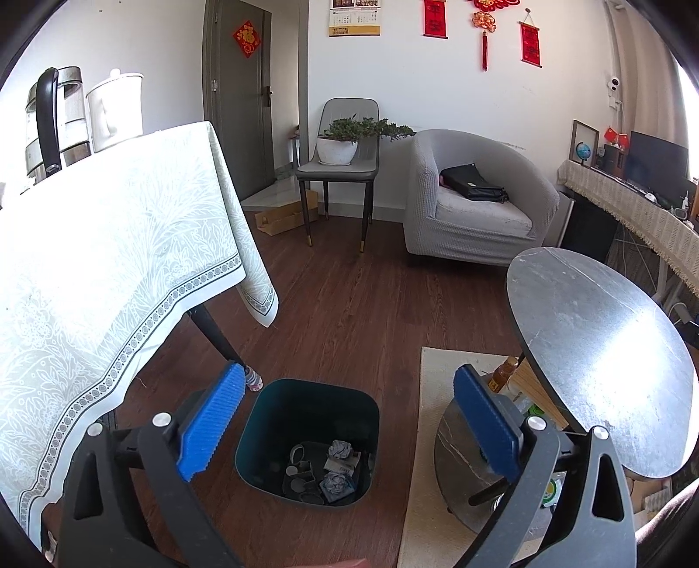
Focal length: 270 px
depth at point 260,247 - 1.476 meters
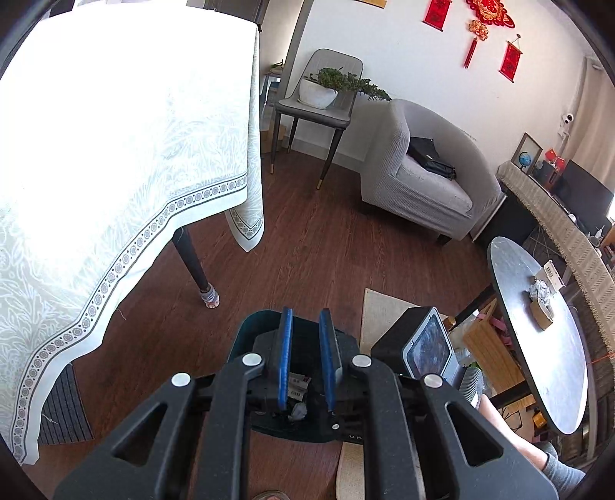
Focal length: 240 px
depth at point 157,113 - 0.161 meters
